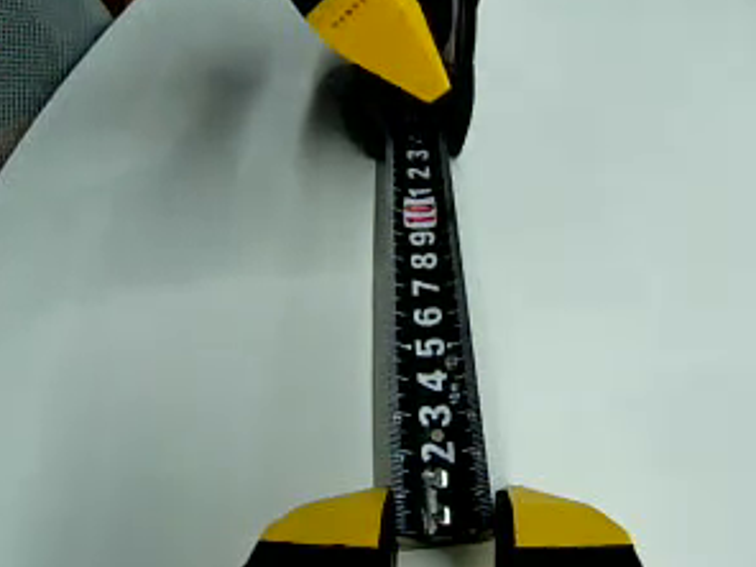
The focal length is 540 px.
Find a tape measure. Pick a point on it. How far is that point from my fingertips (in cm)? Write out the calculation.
Where the fingertips would meet: at (463, 471), depth ≈ 12.5 cm
Tape measure: at (438, 481), depth ≈ 11.3 cm
Forward = object depth − fingertip depth = 11.3 − 12.5 = -1.2 cm
Right of the fingertips ≈ -0.6 cm
Down from the fingertips ≈ -0.4 cm
Total distance = √(forward² + right² + down²) = √((-1.2)² + (-0.6)² + (-0.4)²) = 1.4 cm
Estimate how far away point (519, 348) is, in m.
0.161
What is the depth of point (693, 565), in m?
0.115
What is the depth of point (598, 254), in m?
0.187
